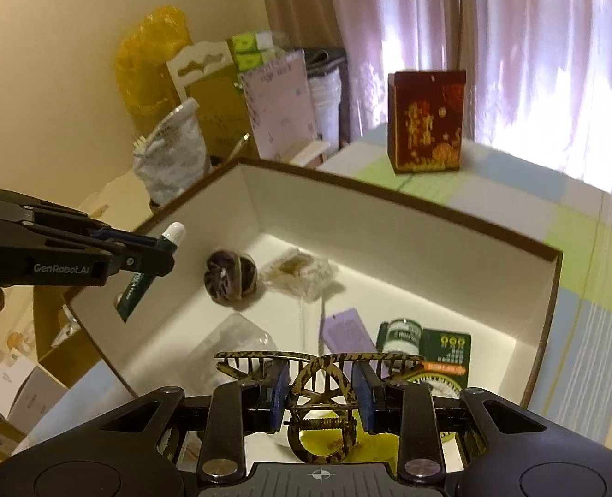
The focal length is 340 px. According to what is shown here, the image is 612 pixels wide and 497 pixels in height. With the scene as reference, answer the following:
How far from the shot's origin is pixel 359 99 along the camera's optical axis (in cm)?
158.4

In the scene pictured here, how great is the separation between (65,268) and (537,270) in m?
0.312

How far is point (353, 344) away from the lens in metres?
0.293

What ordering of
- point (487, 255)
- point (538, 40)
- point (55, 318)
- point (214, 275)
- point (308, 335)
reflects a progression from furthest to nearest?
point (538, 40) > point (55, 318) > point (214, 275) > point (308, 335) > point (487, 255)

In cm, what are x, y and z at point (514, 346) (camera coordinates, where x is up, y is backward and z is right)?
(-8.8, -27.3, 19.7)

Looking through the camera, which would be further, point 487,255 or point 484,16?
point 484,16

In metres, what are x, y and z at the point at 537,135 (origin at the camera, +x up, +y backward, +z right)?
(0.504, -1.155, 0.958)

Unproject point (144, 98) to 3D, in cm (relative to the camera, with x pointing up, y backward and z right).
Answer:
(64.8, -124.7, -67.9)

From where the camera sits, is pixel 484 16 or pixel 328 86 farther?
pixel 328 86

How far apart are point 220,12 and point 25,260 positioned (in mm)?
1858

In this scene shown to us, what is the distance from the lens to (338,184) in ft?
1.039

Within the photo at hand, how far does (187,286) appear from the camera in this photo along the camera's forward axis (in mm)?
380

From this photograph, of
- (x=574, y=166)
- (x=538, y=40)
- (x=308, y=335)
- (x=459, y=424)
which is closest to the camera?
(x=459, y=424)

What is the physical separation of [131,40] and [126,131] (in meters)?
0.438

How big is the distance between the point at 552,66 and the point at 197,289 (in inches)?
55.52

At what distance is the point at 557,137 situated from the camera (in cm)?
108.5

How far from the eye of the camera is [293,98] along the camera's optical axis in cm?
123.7

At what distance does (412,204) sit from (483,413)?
0.225 m

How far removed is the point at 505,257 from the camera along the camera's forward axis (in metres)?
0.240

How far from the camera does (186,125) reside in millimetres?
1013

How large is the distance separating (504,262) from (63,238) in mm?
304

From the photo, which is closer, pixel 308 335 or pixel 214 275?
pixel 308 335

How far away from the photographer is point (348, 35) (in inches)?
54.53
